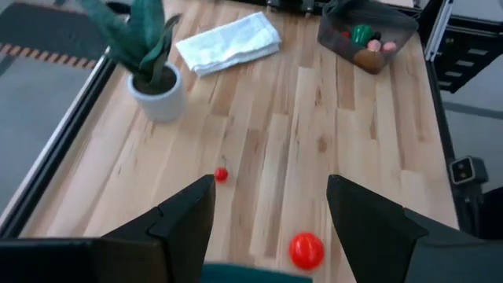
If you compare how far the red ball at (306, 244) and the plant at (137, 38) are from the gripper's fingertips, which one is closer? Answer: The red ball
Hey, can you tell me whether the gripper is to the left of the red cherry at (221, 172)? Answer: Nope
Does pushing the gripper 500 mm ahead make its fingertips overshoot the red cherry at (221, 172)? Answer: Yep
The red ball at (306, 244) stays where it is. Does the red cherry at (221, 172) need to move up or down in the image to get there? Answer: Down
